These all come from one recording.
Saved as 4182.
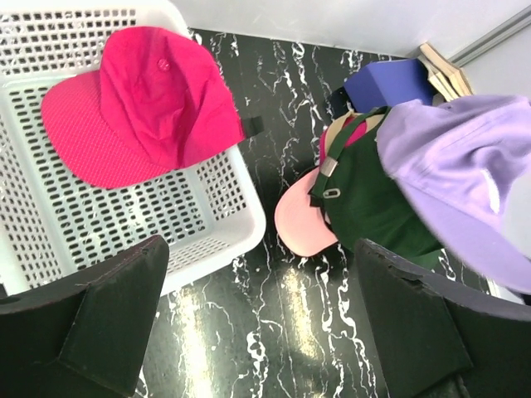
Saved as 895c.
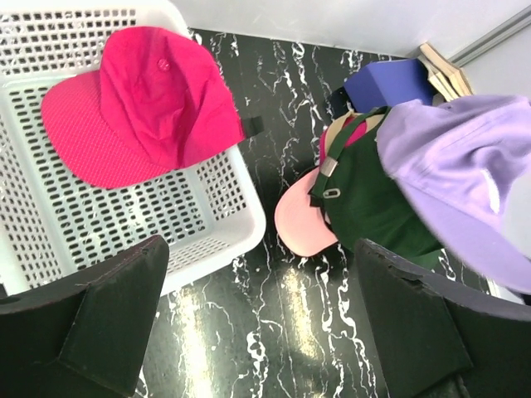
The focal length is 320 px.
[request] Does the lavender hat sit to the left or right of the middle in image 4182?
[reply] Right.
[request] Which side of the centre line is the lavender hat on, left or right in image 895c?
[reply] Right.
